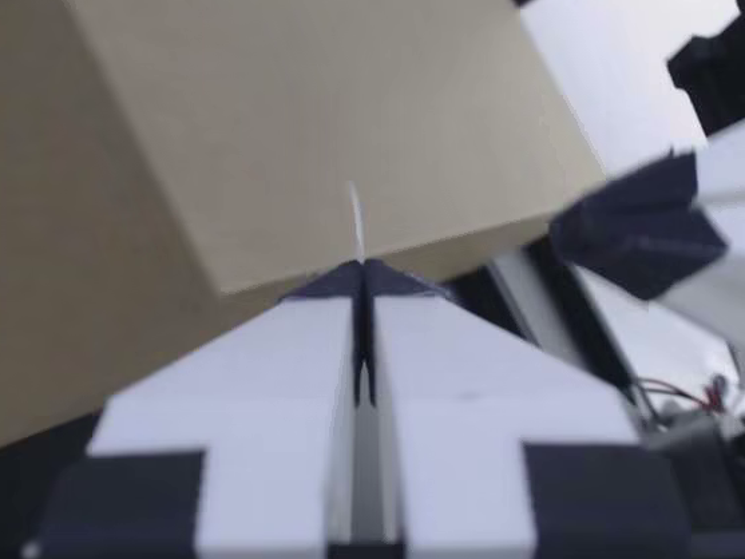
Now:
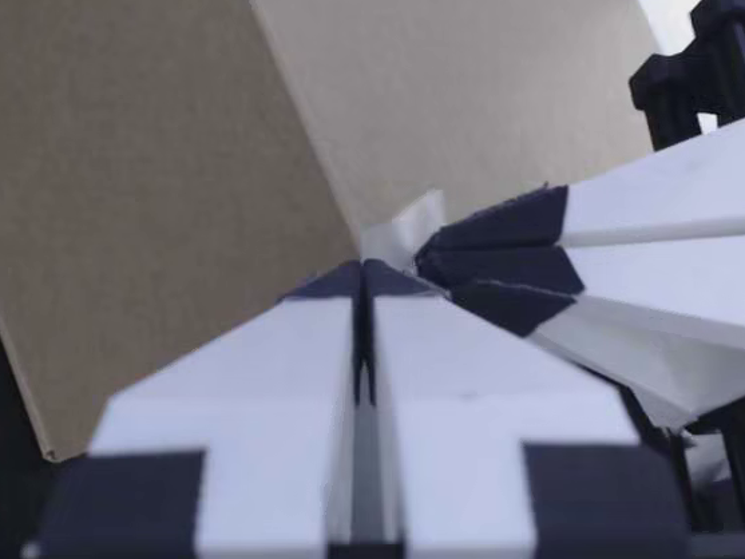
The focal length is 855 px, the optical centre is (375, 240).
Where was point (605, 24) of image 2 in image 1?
[476, 40]
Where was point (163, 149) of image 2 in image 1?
[30, 173]
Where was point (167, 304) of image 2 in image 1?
[42, 313]
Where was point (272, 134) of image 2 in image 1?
[122, 155]
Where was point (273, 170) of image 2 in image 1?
[125, 187]
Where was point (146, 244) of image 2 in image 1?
[20, 259]
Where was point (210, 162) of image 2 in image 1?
[71, 183]
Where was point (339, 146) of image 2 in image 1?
[184, 163]
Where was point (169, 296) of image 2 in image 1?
[43, 305]
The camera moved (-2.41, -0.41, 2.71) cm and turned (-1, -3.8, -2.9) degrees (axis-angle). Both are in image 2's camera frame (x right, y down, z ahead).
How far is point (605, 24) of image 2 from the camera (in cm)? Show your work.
Match in image 1: (476, 40)
Lens distortion: small
Without the rotation = (476, 40) rotated by (1, 3.8, 2.9) degrees = (545, 29)
Shift in x = 545 - 605 = -60 px
Pixels from centre = 545 - 375 = 170 px
Depth = (focal length × move right - pixels from centre × move ahead) / shift = (855 × (-2.41) - 170 × 2.71) / (-60) = (-2060.55 - 460.7) / (-60) = -2521.25 / (-60) = 42.0 cm
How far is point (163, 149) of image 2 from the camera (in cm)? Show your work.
Match in image 1: (30, 173)
Lens distortion: small
Without the rotation = (30, 173) rotated by (1, 3.8, 2.9) degrees = (98, 144)
Shift in x = 98 - 163 = -65 px
Pixels from centre = 98 - 375 = -277 px
Depth = (focal length × move right - pixels from centre × move ahead) / shift = (855 × (-2.41) - (-277) × 2.71) / (-65) = (-2060.55 - (-750.67)) / (-65) = -1309.88 / (-65) = 20.2 cm
